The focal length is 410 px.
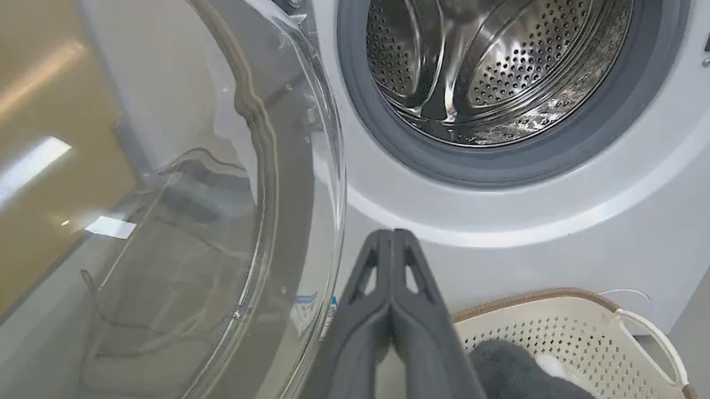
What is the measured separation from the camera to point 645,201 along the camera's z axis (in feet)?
1.455

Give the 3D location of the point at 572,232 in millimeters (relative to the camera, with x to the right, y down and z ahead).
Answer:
(275, 42, 482)

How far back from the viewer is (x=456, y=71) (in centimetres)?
77.8

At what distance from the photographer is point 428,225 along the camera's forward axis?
0.522m

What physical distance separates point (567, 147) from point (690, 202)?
17.1 cm

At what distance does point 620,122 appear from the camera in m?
0.415

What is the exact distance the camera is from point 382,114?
1.473 ft

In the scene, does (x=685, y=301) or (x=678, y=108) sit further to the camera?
(x=685, y=301)

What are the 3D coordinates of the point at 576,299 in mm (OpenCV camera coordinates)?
(309, 140, 525)

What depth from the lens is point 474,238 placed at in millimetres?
516

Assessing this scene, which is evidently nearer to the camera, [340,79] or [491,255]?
[340,79]

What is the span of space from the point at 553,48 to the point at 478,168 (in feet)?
1.316

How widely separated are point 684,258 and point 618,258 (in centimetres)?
9.2

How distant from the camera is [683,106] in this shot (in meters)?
0.394

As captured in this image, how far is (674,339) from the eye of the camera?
595 millimetres

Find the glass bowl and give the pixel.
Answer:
(165,301)

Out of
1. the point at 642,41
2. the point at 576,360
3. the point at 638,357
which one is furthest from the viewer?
the point at 576,360

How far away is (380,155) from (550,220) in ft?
0.769
